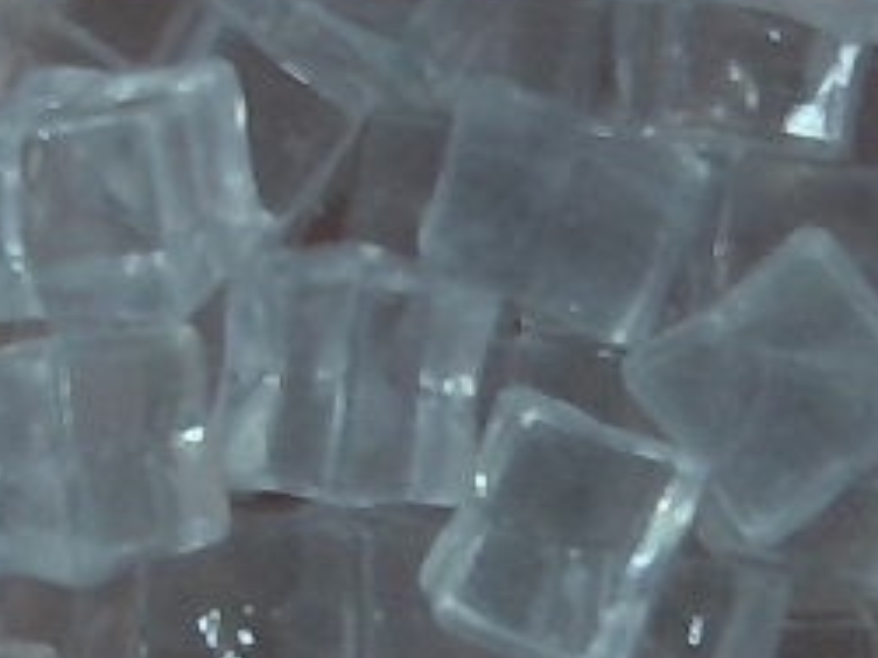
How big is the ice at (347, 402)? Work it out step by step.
Actual size ≈ 2.5 cm
Opposite edges: (332, 503), (372, 250)
Size in the image = sqrt((372 - 332)^2 + (503 - 250)^2) = 256 px
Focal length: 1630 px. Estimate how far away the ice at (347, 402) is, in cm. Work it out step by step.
Depth = focal length * actual size / size in the image = 1630 * 2.5 / 256 = 15.9 cm
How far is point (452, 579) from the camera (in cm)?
15.7
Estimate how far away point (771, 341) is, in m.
0.159
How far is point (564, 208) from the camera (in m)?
0.162
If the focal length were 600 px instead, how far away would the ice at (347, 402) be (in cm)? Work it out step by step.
Depth = focal length * actual size / size in the image = 600 * 2.5 / 256 = 5.9 cm
